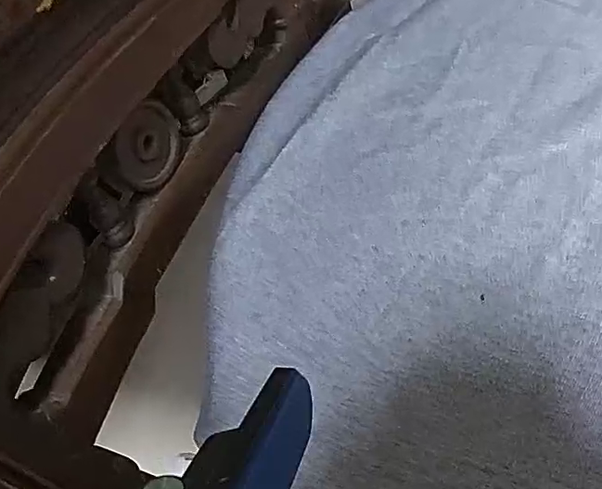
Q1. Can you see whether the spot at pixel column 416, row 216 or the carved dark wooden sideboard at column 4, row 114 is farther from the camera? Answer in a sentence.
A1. The spot at pixel column 416, row 216 is more distant.

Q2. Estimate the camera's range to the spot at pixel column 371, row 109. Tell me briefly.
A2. Looks like 15.6 in.

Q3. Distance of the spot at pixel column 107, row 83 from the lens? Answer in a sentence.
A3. Its depth is about 12.3 in.

